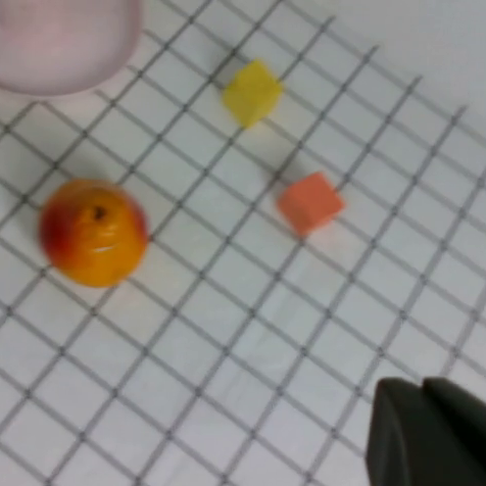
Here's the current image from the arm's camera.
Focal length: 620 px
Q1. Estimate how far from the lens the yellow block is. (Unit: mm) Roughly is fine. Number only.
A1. 482

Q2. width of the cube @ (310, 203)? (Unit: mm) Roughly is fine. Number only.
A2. 42

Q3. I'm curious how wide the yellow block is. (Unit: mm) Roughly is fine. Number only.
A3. 42

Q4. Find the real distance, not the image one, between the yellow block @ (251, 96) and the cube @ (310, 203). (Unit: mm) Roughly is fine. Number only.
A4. 96

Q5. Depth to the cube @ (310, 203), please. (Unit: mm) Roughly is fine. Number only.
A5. 470

